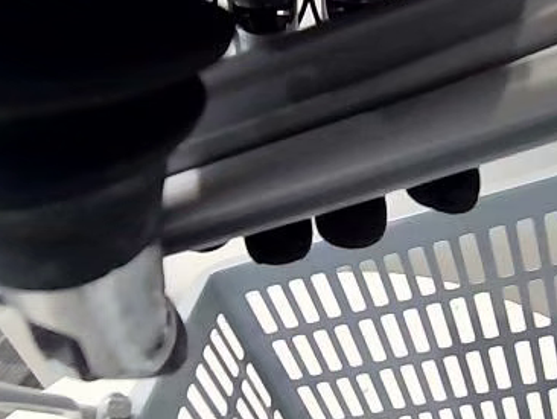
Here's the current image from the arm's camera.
Verify: the spot at pixel (x=239, y=284) has smaller depth from the camera than the spot at pixel (x=210, y=217). no
Between the spot at pixel (x=352, y=316) and the spot at pixel (x=422, y=159), which is at greater depth? spot at pixel (x=352, y=316)
Where along the depth axis is the spot at pixel (x=416, y=143), counting from the camera? [centimeters] Just the number. 7.0
Distance between the spot at pixel (x=210, y=217) and the spot at pixel (x=260, y=70) please
[centimeters] Just the number. 2.6
quick q: the spot at pixel (x=260, y=70) under 10 cm from the cam? yes
Estimate the distance between the camera and the spot at pixel (x=439, y=404). [centimeters] Just the number. 30.8
